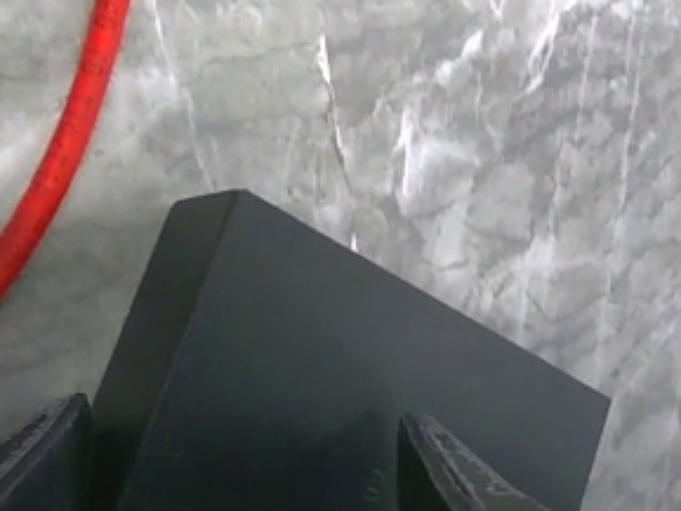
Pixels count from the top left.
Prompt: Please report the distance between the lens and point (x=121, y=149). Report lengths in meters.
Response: I'd estimate 0.163 meters.

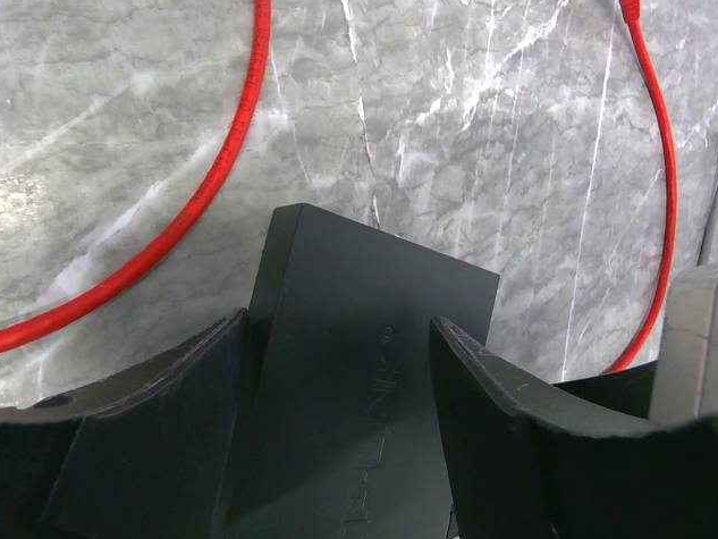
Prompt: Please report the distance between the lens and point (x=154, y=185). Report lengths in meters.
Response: I'd estimate 0.142 meters.

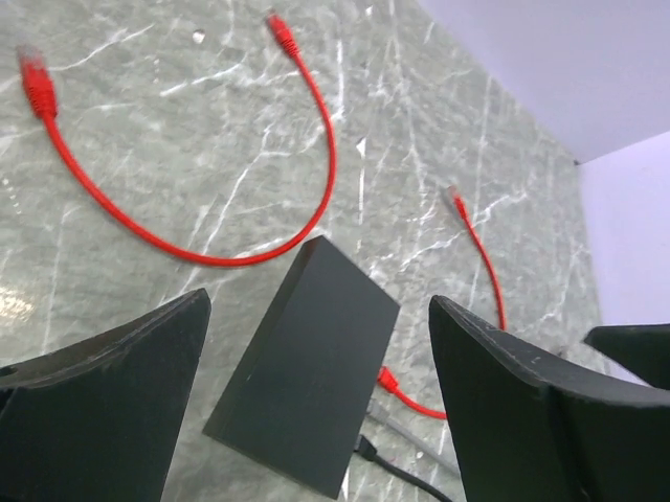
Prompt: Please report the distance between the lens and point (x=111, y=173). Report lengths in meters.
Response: I'd estimate 0.253 meters.

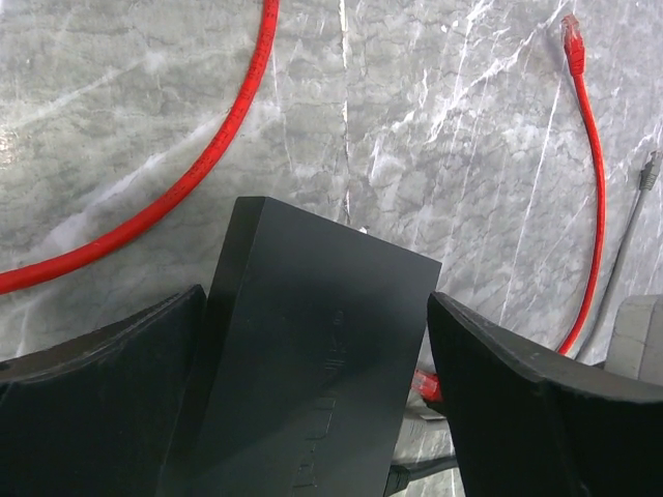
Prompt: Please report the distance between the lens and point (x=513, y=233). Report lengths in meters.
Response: I'd estimate 0.277 meters.

